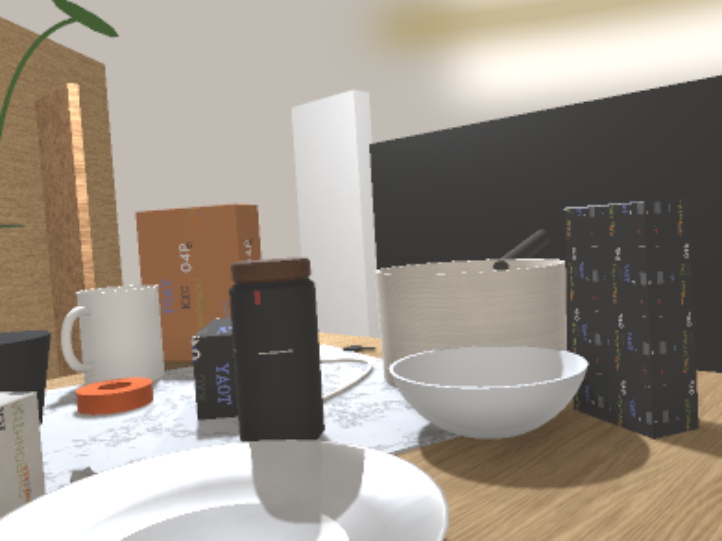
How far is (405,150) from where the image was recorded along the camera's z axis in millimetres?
1158

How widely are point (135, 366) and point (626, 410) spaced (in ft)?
1.731

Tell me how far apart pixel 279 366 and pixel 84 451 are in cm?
17.9

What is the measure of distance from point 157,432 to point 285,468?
19.1 cm

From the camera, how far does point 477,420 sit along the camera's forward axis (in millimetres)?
438

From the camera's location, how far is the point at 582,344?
1.673 ft

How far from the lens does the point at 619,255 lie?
18.18 inches

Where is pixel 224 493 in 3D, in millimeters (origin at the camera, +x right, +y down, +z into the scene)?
(-81, 133, 383)

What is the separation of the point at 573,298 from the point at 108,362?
51.1 centimetres

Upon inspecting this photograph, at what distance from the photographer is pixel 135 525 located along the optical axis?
35.4cm

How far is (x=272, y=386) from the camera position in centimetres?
46.2

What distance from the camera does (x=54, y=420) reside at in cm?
60.8

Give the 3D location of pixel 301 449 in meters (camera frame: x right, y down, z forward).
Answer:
(-0.037, 0.114, 0.407)

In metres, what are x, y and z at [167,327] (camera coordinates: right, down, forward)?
(-0.258, 0.076, 0.861)

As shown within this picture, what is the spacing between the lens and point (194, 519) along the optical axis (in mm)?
358

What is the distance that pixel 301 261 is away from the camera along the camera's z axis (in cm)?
47.4
